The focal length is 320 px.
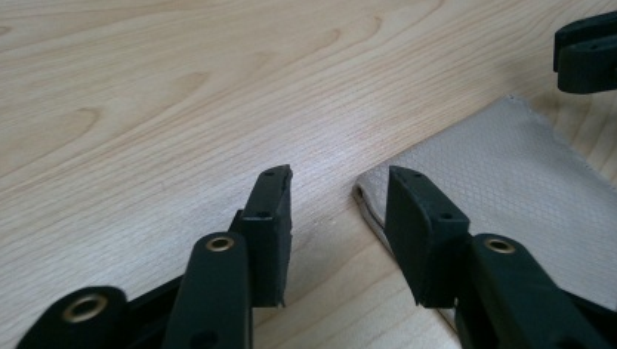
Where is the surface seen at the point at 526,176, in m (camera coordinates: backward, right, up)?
(-0.161, 0.110, -0.001)

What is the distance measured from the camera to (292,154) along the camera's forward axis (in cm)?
14.4

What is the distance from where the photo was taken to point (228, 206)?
0.13 m

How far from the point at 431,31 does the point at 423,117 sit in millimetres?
76

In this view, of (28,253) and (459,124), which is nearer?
(28,253)

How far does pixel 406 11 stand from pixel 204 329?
22.7 centimetres

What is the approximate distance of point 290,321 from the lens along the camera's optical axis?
0.11 metres

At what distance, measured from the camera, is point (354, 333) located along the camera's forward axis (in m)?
0.11

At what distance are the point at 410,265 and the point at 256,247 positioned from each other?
40mm

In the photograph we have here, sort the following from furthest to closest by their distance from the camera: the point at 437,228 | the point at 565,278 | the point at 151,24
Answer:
the point at 151,24 → the point at 565,278 → the point at 437,228

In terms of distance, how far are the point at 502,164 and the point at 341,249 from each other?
99 millimetres

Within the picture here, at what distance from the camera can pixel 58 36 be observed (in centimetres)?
15.2

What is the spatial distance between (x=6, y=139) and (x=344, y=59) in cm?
15.6

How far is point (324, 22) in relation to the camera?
0.630 feet

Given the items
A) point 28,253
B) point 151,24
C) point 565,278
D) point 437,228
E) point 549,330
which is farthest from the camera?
point 151,24

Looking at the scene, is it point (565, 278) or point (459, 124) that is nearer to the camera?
point (565, 278)

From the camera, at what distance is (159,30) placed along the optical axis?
0.17 meters

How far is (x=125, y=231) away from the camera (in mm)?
116

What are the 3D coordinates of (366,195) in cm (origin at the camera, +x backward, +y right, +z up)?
(-13.6, 2.4, -0.9)

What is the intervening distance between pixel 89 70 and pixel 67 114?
2.6 cm

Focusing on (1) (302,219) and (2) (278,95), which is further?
(2) (278,95)

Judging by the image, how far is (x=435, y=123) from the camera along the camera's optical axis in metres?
0.17

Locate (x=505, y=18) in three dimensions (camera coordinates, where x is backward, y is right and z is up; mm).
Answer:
(-231, 142, 113)
